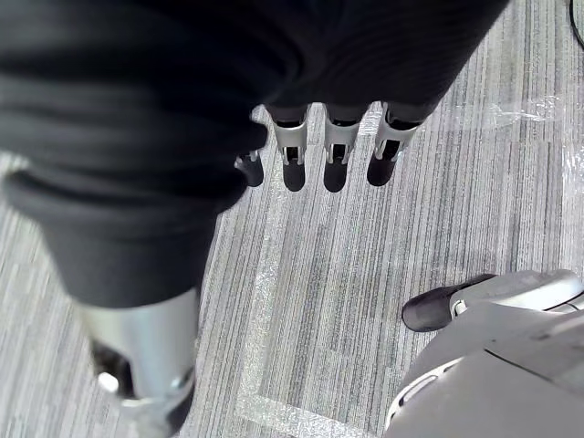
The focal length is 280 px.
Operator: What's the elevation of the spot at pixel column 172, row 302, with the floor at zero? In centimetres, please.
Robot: 53.3 centimetres
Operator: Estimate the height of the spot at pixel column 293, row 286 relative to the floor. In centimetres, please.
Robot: 0.0 centimetres
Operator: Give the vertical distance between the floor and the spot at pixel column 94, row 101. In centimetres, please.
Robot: 56.2 centimetres
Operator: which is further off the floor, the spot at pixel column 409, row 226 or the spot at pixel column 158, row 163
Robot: The spot at pixel column 158, row 163
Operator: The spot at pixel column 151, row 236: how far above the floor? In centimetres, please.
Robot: 54.4 centimetres
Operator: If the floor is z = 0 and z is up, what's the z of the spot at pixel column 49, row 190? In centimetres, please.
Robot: 55.8 centimetres
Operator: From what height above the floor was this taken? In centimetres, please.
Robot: 59.1 centimetres
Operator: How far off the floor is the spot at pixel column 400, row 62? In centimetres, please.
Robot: 52.0 centimetres
